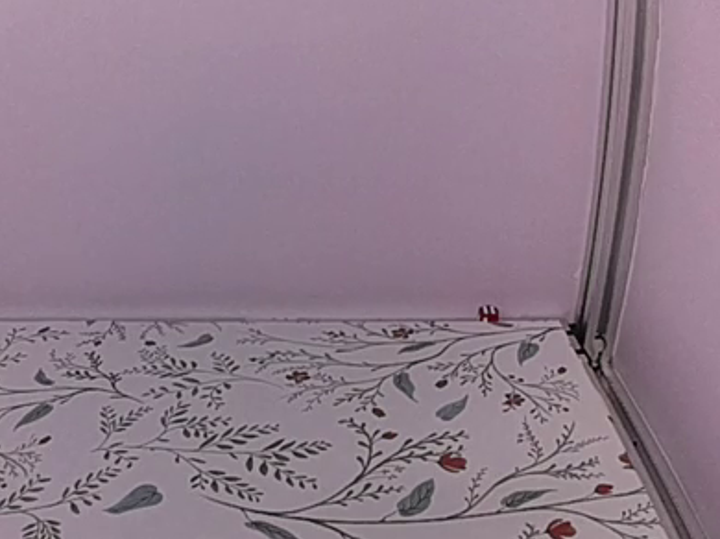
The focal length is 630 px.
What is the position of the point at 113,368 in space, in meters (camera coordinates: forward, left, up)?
(0.420, 0.175, -0.069)

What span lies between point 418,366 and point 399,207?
0.127m

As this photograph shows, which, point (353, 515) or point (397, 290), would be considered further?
point (397, 290)

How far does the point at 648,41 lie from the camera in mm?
398

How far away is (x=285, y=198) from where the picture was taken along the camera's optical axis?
0.477m

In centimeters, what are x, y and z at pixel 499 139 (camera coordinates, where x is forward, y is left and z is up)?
(46.0, -10.5, 9.8)

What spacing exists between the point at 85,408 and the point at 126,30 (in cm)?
27.3

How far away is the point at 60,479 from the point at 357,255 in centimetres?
27.8

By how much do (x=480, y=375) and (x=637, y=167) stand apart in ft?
0.642

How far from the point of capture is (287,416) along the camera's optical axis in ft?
1.228

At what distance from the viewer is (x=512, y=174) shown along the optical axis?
0.471 m

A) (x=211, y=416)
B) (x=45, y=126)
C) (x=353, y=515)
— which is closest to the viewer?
(x=353, y=515)

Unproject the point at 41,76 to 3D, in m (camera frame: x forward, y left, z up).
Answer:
(0.434, 0.247, 0.154)

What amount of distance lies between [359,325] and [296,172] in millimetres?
125

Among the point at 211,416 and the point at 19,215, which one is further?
the point at 19,215

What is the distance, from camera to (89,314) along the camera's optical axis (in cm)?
50.8

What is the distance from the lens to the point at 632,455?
1.099 feet

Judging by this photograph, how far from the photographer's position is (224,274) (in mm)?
501

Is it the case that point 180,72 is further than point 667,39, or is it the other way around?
point 180,72

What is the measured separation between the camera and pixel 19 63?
42.9cm

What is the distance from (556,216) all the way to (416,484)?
0.260 m

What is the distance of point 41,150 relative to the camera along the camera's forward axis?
17.99 inches

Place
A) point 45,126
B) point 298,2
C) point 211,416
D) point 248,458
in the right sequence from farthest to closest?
point 45,126 > point 298,2 > point 211,416 > point 248,458
